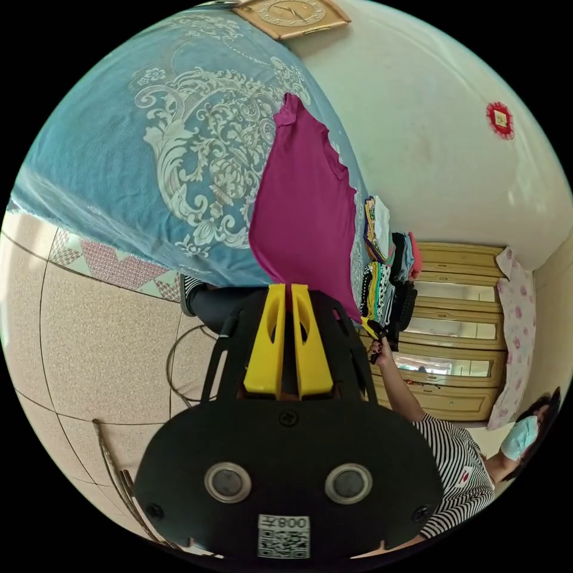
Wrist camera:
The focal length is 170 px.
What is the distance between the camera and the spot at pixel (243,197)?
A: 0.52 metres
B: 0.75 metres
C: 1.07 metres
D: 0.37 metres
D

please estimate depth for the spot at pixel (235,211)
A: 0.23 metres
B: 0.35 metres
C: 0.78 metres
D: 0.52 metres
B

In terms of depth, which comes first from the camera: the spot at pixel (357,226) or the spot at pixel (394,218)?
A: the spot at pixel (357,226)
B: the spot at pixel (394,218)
A

